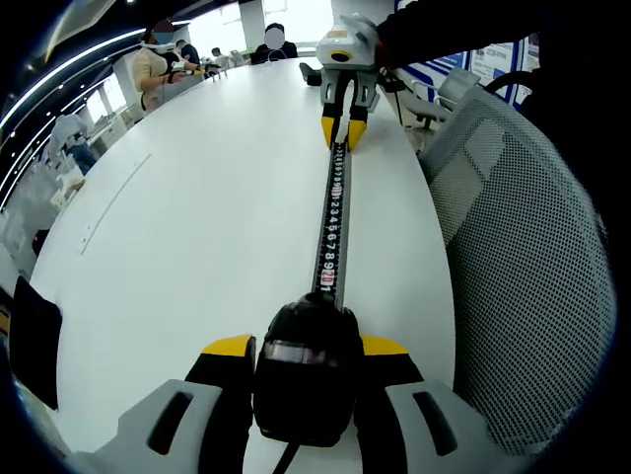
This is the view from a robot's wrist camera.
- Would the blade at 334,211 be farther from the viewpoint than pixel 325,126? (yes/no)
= No.
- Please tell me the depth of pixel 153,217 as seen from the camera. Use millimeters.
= 244
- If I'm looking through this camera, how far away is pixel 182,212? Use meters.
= 0.241
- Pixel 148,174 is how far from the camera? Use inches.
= 12.7
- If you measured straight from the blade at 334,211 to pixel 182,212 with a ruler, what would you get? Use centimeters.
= 19.8
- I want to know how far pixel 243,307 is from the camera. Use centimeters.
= 17.0
